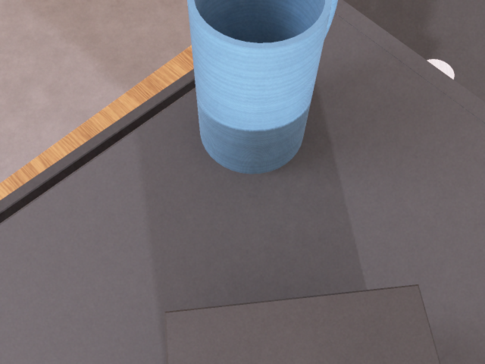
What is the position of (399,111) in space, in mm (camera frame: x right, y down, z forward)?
(101, -45, 339)

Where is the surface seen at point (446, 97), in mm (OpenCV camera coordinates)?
(134, -55, 345)

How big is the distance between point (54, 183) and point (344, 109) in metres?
0.301

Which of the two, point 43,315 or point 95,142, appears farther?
point 95,142

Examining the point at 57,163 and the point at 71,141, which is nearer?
the point at 57,163

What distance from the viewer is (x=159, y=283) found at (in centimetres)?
28.2

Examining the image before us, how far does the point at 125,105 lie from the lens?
28.13 inches

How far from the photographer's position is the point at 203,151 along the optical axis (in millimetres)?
322

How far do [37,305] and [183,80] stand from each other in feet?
1.084

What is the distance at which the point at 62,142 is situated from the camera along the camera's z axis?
68.5 cm

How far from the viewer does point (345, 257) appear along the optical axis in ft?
0.956

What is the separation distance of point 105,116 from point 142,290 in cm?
46.8

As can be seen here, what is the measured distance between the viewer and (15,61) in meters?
1.656

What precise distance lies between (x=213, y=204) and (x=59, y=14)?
1668 mm

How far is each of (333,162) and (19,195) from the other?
0.311 meters

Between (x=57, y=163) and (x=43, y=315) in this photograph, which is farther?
(x=57, y=163)

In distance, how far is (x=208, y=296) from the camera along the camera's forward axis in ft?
0.917

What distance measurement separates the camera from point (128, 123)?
527mm

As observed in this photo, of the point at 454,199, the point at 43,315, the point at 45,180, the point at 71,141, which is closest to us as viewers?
the point at 43,315

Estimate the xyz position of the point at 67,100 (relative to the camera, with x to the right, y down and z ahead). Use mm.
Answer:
(-527, -246, 1588)

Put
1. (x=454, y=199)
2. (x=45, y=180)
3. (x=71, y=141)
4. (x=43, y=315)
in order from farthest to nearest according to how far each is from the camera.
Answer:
(x=71, y=141), (x=45, y=180), (x=454, y=199), (x=43, y=315)

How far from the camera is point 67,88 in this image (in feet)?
5.281

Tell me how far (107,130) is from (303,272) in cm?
30.6
